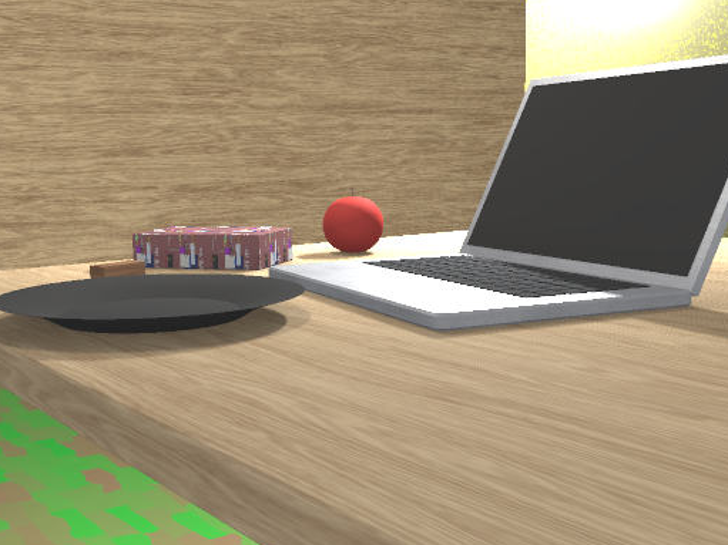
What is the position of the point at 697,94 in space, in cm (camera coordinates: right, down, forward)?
(26.6, -14.3, 81.1)

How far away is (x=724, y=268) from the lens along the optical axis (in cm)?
95.4

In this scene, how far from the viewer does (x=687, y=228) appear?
76.1cm

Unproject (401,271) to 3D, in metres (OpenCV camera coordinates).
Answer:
(0.032, -0.001, 0.870)

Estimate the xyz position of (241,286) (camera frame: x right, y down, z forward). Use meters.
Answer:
(-0.099, 0.011, 0.785)

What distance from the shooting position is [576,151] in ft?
3.009

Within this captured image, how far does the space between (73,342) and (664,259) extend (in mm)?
444

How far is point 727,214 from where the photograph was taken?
739mm

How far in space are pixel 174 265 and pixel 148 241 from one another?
39 mm

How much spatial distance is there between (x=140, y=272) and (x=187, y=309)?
0.749 feet

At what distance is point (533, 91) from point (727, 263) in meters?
0.255

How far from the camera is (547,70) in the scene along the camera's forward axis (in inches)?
57.53

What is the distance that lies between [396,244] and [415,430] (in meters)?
0.836

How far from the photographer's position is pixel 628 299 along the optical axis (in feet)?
2.324

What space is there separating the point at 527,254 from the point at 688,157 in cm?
17.9

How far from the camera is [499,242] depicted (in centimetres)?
96.3

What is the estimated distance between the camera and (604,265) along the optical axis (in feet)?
2.698

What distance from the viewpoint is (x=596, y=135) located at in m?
0.902
